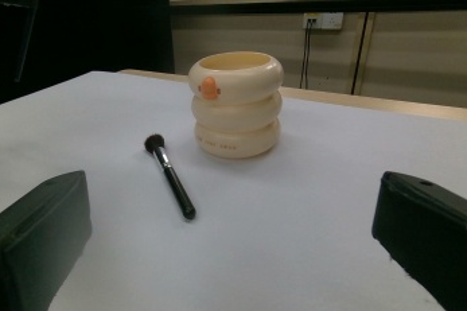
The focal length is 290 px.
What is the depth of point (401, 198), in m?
0.077
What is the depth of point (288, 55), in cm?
151.9
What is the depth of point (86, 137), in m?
0.412
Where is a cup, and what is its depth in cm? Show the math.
Location: (236, 102)
Endpoints: (191, 105), (280, 105)
Size in the image = 280 - 191 = 89 px
Real size ≈ 9.6 cm
Distance = focal length × real size / size in the image = 290 × 9.6 / 89 = 31.3 cm
